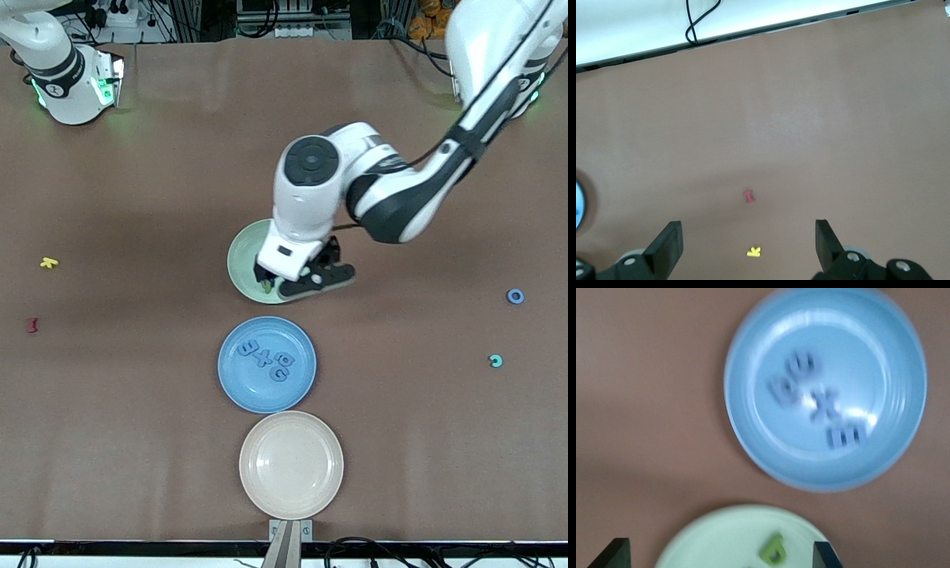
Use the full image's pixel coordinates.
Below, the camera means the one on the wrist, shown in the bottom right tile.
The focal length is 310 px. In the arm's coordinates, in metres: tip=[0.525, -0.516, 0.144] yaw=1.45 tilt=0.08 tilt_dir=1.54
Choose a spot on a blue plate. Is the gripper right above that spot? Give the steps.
Blue plate: at (899, 346)
Going straight down, the gripper lands at: (720, 490)
Offset right in the image ~ 0.177 m
Offset up in the image ~ 0.137 m
Image right, in the arm's axes = (cos(yaw), sin(yaw)) = (cos(1.45), sin(1.45)) = (0.121, 0.993)
Image up, in the arm's axes = (-sin(yaw), cos(yaw)) = (-0.993, 0.121)
Move = offset right * image right + offset up * image up = 0.177 * (0.121, 0.993) + 0.137 * (-0.993, 0.121) = (-0.115, 0.192) m
Target = tip + move = (0.525, -0.516) + (-0.115, 0.192) = (0.410, -0.324) m
Length of the move = sqrt((-0.115)**2 + 0.192**2) = 0.224 m
Lined up (within 0.02 m)? 0.224 >= 0.02, so no
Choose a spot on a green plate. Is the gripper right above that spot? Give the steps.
Green plate: at (700, 564)
Going straight down, the gripper lands at: (720, 490)
Offset right in the image ~ -0.021 m
Offset up in the image ~ -0.074 m
Image right, in the arm's axes = (cos(yaw), sin(yaw)) = (cos(1.45), sin(1.45)) = (0.121, 0.993)
Image up, in the arm's axes = (-sin(yaw), cos(yaw)) = (-0.993, 0.121)
Move = offset right * image right + offset up * image up = -0.021 * (0.121, 0.993) + (-0.074) * (-0.993, 0.121) = (0.071, -0.030) m
Target = tip + move = (0.525, -0.516) + (0.071, -0.030) = (0.596, -0.546) m
Length of the move = sqrt(0.071**2 + (-0.030)**2) = 0.077 m
Lined up (within 0.02 m)? 0.077 >= 0.02, so no
